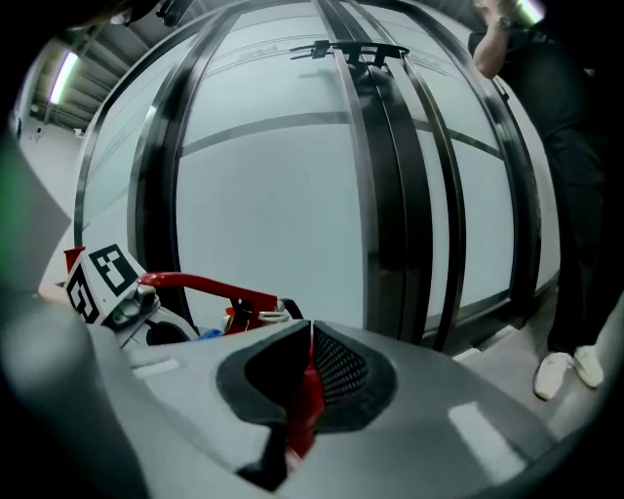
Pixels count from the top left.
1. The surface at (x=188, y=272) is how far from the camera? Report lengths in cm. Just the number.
40.8
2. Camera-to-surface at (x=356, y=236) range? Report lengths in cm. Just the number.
36.8
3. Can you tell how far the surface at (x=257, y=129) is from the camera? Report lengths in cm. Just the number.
36.1
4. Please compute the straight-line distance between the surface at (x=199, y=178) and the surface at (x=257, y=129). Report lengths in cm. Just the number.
24.4
